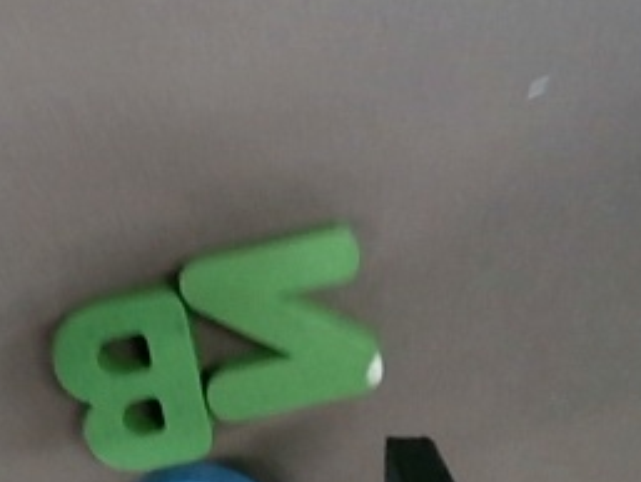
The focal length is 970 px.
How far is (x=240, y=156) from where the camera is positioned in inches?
6.88

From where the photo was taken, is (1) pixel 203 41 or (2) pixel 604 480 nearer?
(1) pixel 203 41

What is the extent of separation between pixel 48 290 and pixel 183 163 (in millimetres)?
35

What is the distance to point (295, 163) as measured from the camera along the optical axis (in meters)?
0.18

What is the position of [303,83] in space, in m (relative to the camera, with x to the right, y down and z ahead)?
(-0.003, -0.028, 0.173)

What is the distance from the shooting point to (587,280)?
186 mm

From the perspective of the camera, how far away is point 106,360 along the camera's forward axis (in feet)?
0.57

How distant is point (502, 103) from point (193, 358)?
0.07 metres

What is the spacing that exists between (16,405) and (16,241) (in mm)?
32

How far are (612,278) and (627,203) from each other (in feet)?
0.05

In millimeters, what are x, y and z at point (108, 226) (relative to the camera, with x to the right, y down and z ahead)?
(-39, -3, 175)

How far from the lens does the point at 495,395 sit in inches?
7.45

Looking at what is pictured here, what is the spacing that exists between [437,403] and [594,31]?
0.07 metres

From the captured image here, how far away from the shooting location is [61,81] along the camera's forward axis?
0.553 ft

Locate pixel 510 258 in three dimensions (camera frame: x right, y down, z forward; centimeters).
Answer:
(3.4, 0.3, 18.3)

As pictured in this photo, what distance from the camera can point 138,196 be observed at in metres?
0.17

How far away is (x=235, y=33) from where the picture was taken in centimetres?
17.0

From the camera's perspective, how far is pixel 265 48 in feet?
0.56

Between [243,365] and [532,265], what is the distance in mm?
56
